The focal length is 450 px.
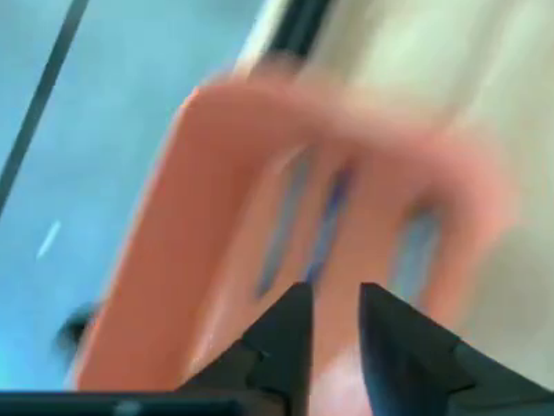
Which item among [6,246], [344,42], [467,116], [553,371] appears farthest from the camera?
[6,246]

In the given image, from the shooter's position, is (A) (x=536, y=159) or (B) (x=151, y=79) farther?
(B) (x=151, y=79)

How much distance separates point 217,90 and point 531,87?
15.9 centimetres

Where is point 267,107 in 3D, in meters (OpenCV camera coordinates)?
(-0.004, -0.050, 0.224)

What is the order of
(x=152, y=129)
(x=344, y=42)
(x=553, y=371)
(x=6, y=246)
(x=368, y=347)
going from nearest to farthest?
(x=368, y=347)
(x=553, y=371)
(x=344, y=42)
(x=152, y=129)
(x=6, y=246)

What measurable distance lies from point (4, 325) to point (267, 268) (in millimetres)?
1633

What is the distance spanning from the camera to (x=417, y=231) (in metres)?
0.234

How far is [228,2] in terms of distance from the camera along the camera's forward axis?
4.529ft

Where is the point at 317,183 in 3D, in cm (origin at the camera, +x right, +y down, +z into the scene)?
(2.3, -1.4, 25.9)

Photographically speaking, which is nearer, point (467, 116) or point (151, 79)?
point (467, 116)

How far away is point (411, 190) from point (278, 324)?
0.579 feet

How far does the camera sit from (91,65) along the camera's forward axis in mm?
1554

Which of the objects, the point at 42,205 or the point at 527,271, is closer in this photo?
the point at 527,271

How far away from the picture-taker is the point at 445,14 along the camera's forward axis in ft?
0.807

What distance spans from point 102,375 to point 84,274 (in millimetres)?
1334

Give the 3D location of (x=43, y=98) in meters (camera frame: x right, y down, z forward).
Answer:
(-0.814, -0.380, 1.620)

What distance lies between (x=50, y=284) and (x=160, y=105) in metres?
0.693

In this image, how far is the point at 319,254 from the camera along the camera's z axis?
0.253 meters

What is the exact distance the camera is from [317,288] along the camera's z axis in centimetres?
25.1

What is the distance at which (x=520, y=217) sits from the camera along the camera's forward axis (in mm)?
218

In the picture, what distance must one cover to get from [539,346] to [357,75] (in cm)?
17.4

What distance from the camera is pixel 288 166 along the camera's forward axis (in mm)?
268

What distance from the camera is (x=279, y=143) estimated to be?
25.6cm
